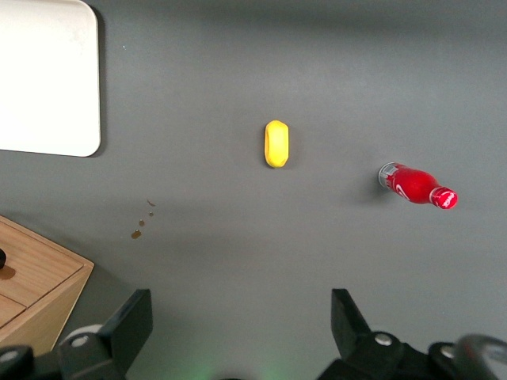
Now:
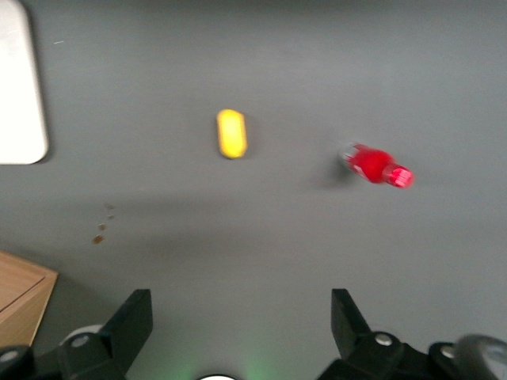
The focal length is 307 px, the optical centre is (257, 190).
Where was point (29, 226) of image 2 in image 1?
[74, 216]
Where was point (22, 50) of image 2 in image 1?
[90, 51]
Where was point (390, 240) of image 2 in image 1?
[420, 260]
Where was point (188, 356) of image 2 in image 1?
[210, 358]
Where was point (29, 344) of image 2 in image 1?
[60, 330]
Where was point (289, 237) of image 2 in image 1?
[321, 248]
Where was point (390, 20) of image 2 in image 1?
[439, 48]
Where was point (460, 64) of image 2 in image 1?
out of view
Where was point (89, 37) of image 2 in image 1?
[152, 43]
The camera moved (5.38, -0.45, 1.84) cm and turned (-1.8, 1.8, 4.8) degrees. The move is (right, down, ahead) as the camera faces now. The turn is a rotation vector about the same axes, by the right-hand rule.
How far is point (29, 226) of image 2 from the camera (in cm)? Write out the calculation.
Match in image 1: (74, 216)
Lens distortion: small
With the camera's turn undone = (74, 216) rotated by (1.8, -1.8, -4.8) degrees = (64, 223)
Parallax in x = 64 - 29 = 35 px
Pixels from centre = 64 - 257 = -193 px
Depth = (focal length * move right - pixels from centre * move ahead) / parallax = (307 * 5.38 - (-193) * 1.84) / 35 = (1651.66 - (-355.12)) / 35 = 2006.78 / 35 = 57.3 cm
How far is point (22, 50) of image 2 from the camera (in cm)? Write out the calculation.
Match in image 1: (90, 51)
Lens distortion: small
With the camera's turn undone = (90, 51) rotated by (1.8, -1.8, -4.8) degrees = (63, 52)
Parallax in x = 63 - 22 = 41 px
Pixels from centre = 63 - 257 = -194 px
Depth = (focal length * move right - pixels from centre * move ahead) / parallax = (307 * 5.38 - (-194) * 1.84) / 41 = (1651.66 - (-356.96)) / 41 = 2008.62 / 41 = 49.0 cm
